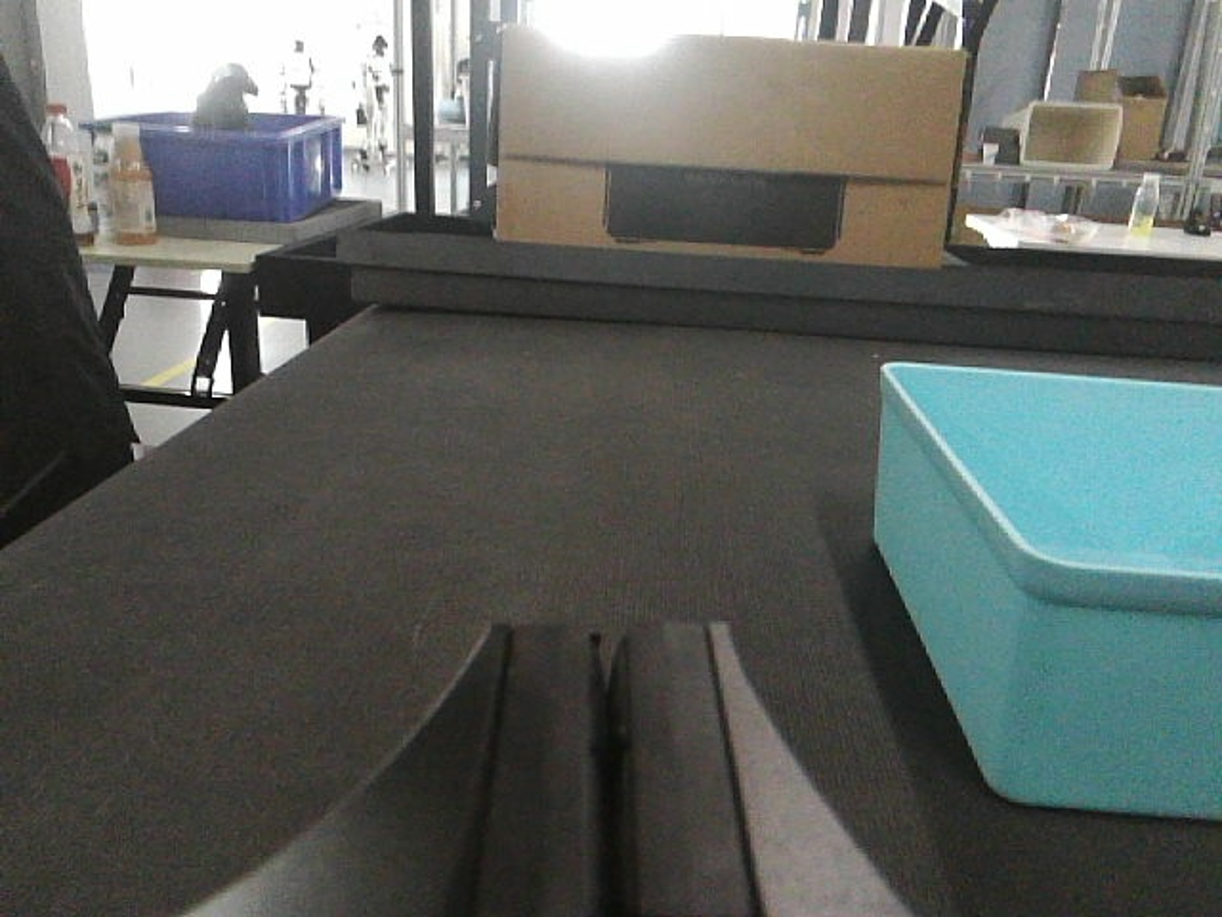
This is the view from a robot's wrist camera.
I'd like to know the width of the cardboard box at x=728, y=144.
0.7 feet.

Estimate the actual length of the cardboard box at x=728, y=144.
1.5 feet.

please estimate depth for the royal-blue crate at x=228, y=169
4.7 feet.

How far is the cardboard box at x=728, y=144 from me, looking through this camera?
3.1 feet.

